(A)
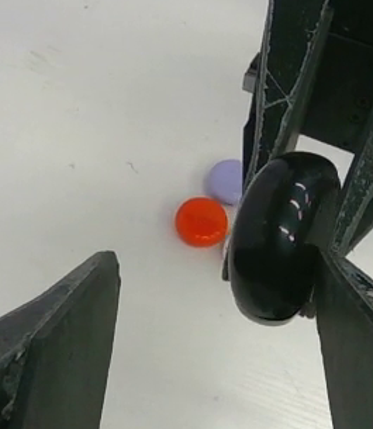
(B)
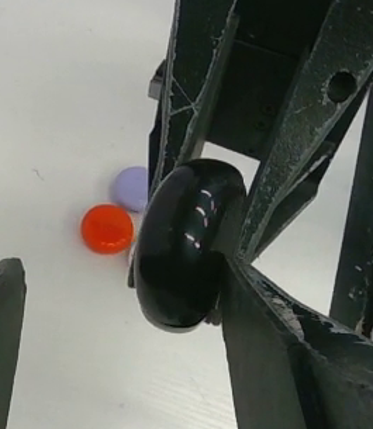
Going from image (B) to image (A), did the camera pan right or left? Left.
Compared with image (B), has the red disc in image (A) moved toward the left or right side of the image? Right.
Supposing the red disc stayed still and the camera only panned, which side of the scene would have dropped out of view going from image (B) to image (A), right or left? Right.
